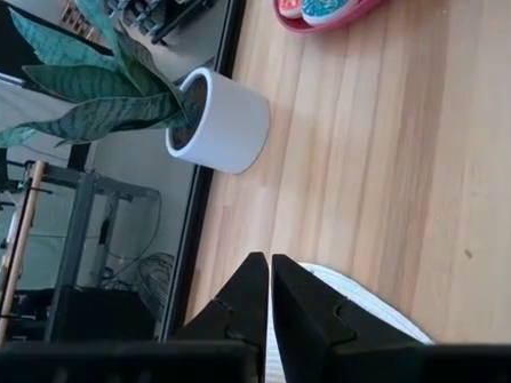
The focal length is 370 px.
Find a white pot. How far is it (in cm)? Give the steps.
Pixel: (223, 148)
Edges: (206, 166), (233, 82)
Size in pixels = √((233 - 206)² + (166 - 82)²) = 88 px
Real size ≈ 8.8 cm
Depth = focal length · real size / size in pixels = 370 · 8.8 / 88 = 37.0 cm
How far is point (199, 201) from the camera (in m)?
0.453
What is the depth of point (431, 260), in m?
0.220
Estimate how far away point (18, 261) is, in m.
2.178
